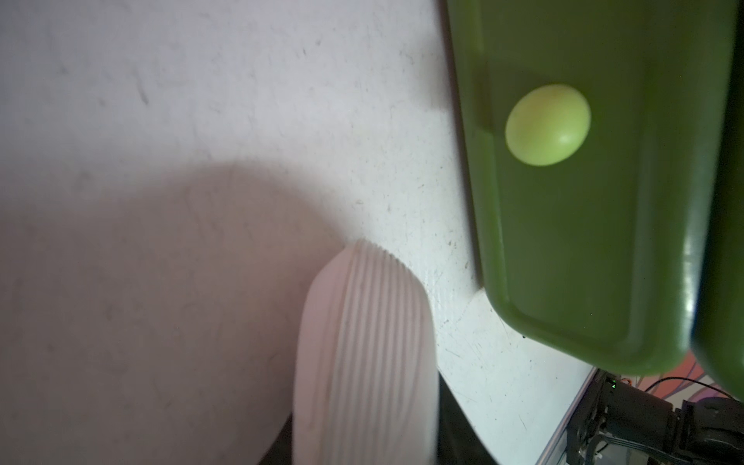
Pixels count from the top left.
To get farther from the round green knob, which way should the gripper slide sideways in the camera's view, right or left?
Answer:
left
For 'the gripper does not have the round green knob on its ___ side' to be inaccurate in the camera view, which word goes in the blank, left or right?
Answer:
right
